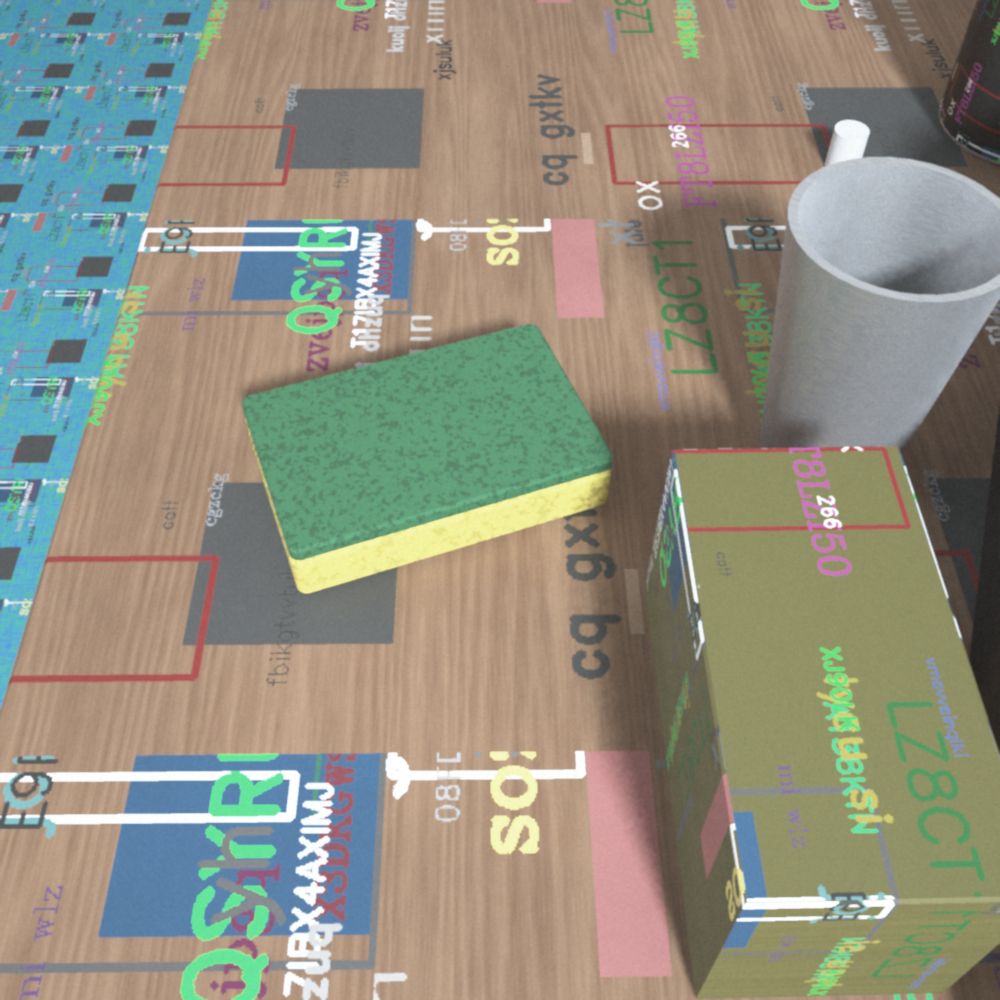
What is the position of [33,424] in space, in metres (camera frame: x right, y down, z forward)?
(-0.588, -0.095, 1.402)

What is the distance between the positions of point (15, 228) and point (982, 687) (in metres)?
1.64

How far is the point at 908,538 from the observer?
28.6cm

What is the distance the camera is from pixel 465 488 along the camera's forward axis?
13.94 inches

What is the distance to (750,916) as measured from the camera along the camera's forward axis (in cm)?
23.2

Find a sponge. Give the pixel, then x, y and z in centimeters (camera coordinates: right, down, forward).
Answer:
[424,455], at (-2.5, -1.5, 36.3)

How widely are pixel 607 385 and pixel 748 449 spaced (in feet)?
0.39

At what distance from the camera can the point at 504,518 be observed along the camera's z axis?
0.36 meters

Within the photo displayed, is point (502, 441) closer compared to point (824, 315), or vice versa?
point (824, 315)

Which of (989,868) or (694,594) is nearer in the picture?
(989,868)

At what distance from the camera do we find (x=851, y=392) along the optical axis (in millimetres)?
337

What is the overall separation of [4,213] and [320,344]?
1.46m

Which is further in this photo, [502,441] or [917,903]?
[502,441]

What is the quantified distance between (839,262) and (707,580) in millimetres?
144

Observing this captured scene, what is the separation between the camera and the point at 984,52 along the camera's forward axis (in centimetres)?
47.8

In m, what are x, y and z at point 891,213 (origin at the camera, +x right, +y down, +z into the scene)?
(0.124, -0.091, 0.352)

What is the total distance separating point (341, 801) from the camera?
31.5cm

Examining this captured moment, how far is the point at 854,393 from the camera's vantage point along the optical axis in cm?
33.6

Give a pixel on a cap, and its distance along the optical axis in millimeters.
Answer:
(847, 141), 487 millimeters
